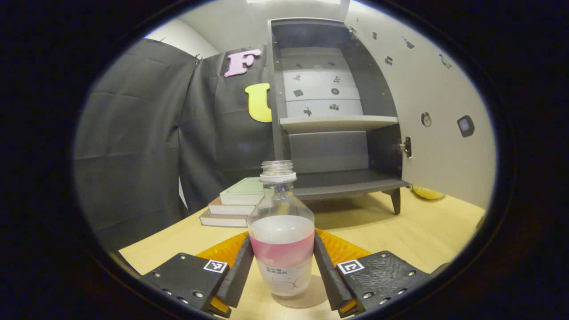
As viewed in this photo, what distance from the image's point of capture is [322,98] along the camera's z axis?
0.615m

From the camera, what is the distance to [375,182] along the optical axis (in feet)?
1.192

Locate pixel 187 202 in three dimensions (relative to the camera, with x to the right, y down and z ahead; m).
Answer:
(-0.740, 0.364, 0.869)

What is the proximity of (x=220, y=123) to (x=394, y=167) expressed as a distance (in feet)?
3.206

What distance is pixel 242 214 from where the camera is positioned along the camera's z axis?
464 mm

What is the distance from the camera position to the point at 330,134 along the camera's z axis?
616 mm

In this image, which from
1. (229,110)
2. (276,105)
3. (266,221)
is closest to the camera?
(266,221)

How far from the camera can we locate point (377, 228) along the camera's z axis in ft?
1.047

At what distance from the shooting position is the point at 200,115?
0.851m

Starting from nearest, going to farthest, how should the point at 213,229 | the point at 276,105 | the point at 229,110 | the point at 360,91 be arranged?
the point at 276,105, the point at 213,229, the point at 360,91, the point at 229,110

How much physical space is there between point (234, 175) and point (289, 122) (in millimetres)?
676

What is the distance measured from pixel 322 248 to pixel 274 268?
0.051 metres

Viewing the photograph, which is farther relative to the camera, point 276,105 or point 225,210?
point 225,210

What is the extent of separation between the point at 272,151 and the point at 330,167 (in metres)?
0.369

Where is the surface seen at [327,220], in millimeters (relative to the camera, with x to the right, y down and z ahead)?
(153, 234, 438)

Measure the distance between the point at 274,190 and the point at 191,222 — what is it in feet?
1.800

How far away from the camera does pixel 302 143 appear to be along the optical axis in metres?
0.636

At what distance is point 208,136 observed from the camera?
2.830 ft

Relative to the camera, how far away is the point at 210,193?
927 mm

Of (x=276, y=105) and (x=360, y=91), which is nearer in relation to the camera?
(x=276, y=105)

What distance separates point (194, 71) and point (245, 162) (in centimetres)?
114.8

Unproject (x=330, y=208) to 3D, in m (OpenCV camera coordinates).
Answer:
(0.191, 0.220, 0.530)

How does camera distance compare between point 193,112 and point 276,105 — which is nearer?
point 276,105
